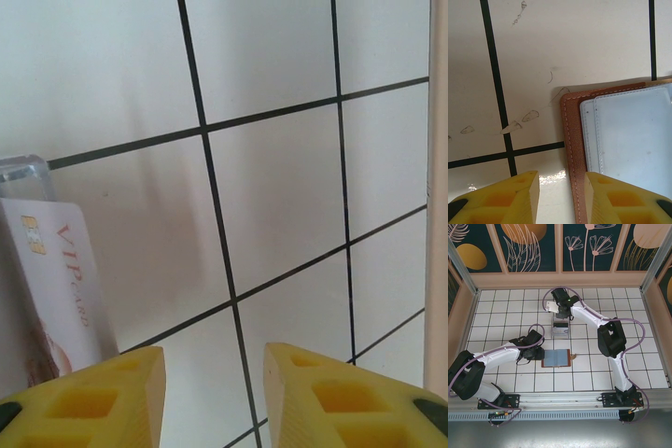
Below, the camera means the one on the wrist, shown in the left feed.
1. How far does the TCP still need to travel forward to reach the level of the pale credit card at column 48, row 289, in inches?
0.8 inches.
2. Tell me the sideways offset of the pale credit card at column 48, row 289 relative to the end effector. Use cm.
Left 4.8 centimeters.
